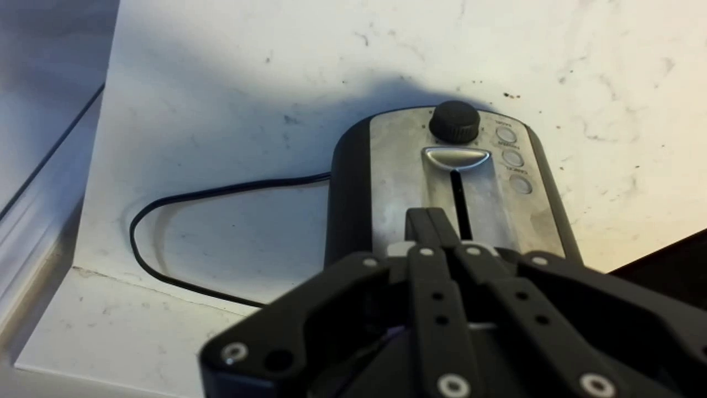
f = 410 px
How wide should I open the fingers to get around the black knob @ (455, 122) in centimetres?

about 2.7 cm

